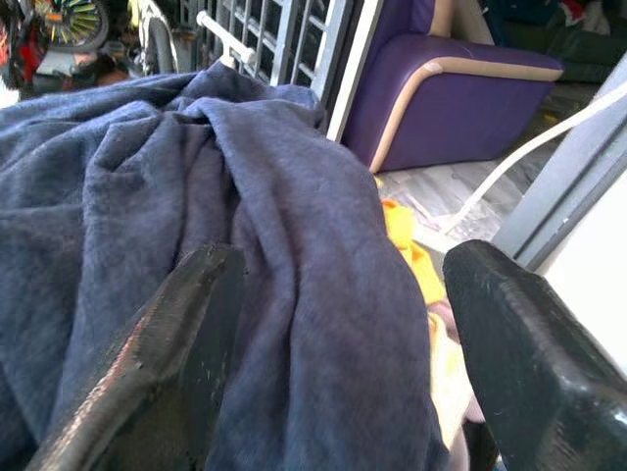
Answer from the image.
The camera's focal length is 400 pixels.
Less than 6.7 cm from the camera: is that where the surface at <373, 340> is?
Answer:
No
Estimate depth: the surface at <195, 149>. Tell me briefly.
Answer:
Close to 17.1 cm.
The surface at <168, 455> from the surface at <187, 447>, distance? Answer in a sentence.
Answer:
I'd say 0.5 cm.
